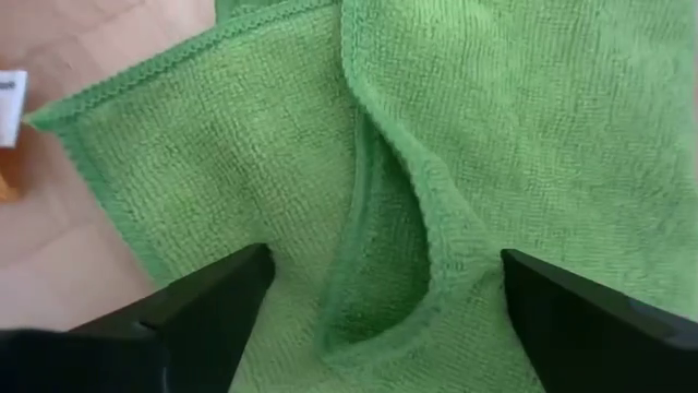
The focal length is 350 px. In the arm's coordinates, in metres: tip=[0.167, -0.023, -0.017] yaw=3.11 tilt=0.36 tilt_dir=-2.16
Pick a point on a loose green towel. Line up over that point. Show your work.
Loose green towel: pixel (382, 219)
Going straight down, the gripper lands at: (386, 258)
Offset right in the image ≈ -0.002 m
Offset up in the image ≈ 0.012 m
Image right, in the arm's axes = (cos(yaw), sin(yaw)) = (cos(3.11), sin(3.11)) = (-1.000, 0.032)
Image up, in the arm's axes = (-sin(yaw), cos(yaw)) = (-0.032, -1.000)
Move = offset right * image right + offset up * image up = -0.002 * (-1.000, 0.032) + 0.012 * (-0.032, -1.000) = (0.002, -0.012) m
Goal = tip + move = (0.167, -0.023) + (0.002, -0.012) = (0.169, -0.035) m
Length of the move = sqrt(0.002^2 + (-0.012)^2) = 0.012 m
Lined up before moving (within 0.02 m)? 0.012 < 0.02, so yes
